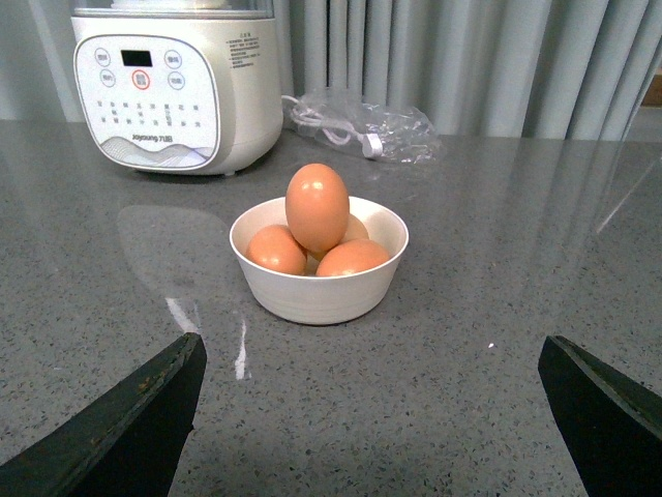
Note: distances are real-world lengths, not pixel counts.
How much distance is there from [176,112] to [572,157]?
1.734ft

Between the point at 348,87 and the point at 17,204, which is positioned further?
the point at 348,87

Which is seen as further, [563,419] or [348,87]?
[348,87]

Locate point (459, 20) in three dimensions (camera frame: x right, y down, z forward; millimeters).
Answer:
(188, -343, 599)

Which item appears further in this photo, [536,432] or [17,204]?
[17,204]

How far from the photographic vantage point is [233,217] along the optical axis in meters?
0.402

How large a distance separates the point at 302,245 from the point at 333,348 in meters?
0.073

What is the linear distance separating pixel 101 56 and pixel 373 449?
1.412ft

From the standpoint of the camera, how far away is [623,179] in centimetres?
51.0

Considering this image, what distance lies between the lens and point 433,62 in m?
0.653

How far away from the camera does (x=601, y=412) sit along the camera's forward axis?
8.0 cm

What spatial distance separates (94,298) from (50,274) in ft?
0.195

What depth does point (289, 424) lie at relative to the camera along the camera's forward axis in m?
0.202

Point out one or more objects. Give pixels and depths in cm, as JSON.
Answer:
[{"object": "white bowl", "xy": [319, 293], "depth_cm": 23.9}]

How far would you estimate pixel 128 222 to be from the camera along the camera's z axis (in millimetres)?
394

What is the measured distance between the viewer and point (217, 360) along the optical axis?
239 mm

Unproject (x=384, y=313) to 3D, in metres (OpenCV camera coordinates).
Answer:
(0.035, 0.040, 0.278)

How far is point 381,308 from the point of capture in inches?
11.12
